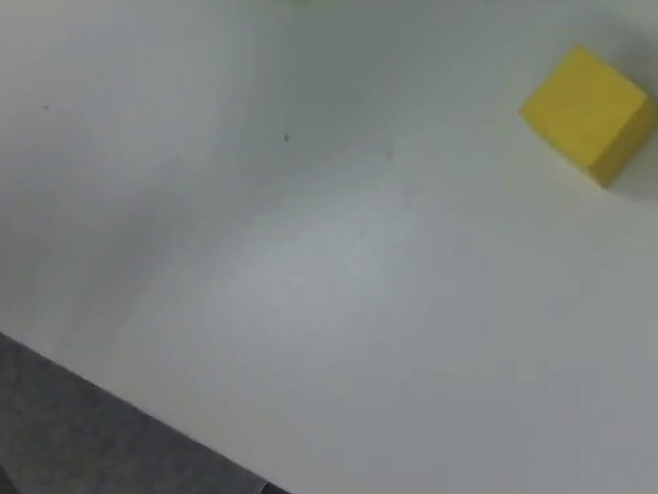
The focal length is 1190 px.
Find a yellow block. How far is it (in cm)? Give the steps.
Location: (590, 112)
Endpoints: (548, 79), (636, 149)
Size in the image = √((636 - 548)² + (149 - 79)²) = 112 px
Actual size ≈ 4.2 cm
Depth = focal length · actual size / size in the image = 1190 · 4.2 / 112 = 44.6 cm
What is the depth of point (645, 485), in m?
0.426
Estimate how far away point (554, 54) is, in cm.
48.1
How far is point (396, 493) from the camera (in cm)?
44.8
